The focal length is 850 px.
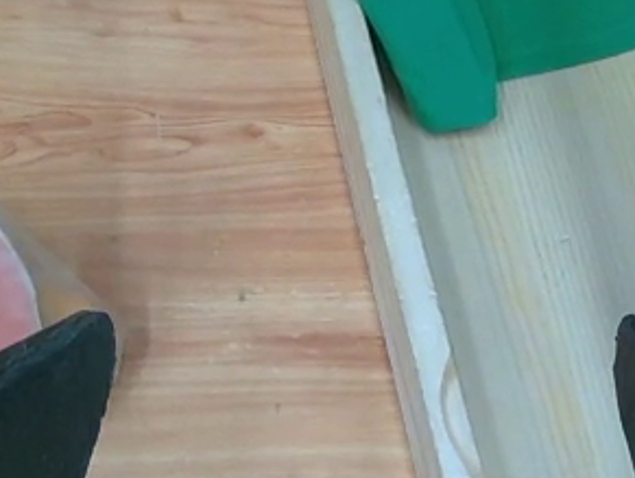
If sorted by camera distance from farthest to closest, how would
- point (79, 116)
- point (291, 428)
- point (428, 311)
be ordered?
1. point (79, 116)
2. point (291, 428)
3. point (428, 311)

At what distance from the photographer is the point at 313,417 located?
1.236 ft

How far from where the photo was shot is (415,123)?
1.415ft

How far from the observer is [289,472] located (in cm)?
36.7

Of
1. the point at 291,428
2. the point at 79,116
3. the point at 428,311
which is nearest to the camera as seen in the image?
the point at 428,311

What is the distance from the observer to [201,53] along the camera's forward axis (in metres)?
0.455

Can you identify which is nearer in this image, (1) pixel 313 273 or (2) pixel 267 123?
(1) pixel 313 273

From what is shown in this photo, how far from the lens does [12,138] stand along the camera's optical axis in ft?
1.411

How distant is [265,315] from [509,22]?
204mm

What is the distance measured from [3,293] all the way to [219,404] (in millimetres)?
106

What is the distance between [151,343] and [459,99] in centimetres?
18.5

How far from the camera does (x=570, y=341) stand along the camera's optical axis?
1.274 ft

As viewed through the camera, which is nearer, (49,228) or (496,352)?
(496,352)

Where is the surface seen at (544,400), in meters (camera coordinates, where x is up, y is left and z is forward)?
(-0.073, -0.103, 0.376)

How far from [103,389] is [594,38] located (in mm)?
382

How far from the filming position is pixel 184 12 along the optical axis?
466mm

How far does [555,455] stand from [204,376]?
0.159 meters

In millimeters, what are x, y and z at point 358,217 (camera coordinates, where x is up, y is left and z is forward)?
(11, -20, 405)

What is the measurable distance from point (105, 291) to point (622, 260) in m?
0.247

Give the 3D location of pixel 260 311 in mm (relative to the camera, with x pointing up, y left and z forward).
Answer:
(-33, 25, 397)

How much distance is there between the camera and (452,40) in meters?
0.402

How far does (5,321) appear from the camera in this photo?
0.322 metres
